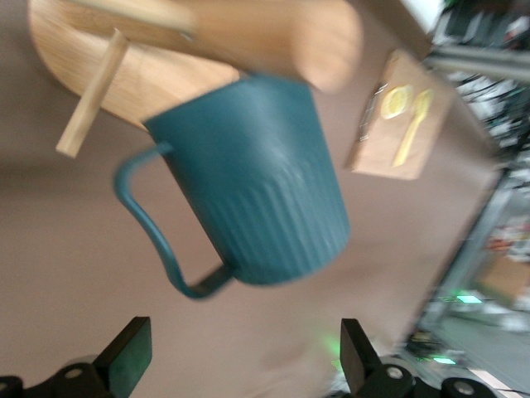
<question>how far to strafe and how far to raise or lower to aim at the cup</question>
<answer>The end effector points straight at the cup after shifting 6 mm right and 73 mm up.</answer>
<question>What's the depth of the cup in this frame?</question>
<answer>The camera depth at the cup is 141 mm.</answer>
